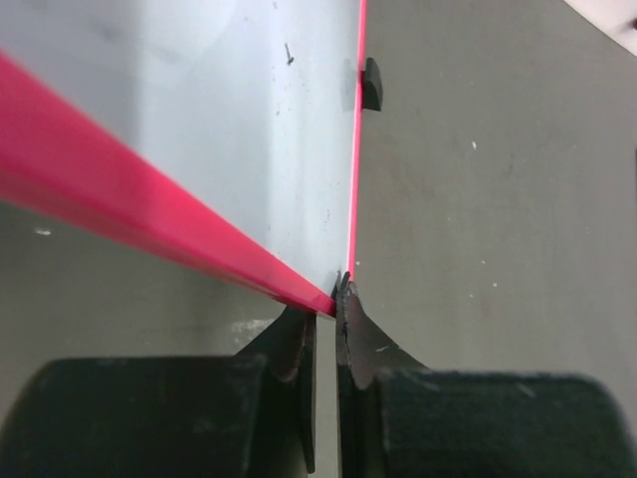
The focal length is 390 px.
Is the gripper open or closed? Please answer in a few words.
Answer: Closed, or nearly so.
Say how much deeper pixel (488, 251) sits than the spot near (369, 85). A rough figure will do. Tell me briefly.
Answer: It's 6 centimeters deeper.
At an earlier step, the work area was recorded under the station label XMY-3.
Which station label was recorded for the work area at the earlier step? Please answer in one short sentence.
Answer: The recorded station label was XMY-3.
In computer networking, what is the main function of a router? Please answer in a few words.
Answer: Forwarding data between networks.
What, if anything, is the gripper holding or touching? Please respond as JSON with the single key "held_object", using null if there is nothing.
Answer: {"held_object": "white panel with a pinkish-red edge"}
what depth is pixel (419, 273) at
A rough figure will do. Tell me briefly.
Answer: Looks like 25 centimeters.
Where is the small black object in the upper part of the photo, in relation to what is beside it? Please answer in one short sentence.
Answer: The small black object is next to the pinkish-red edge of the white panel.
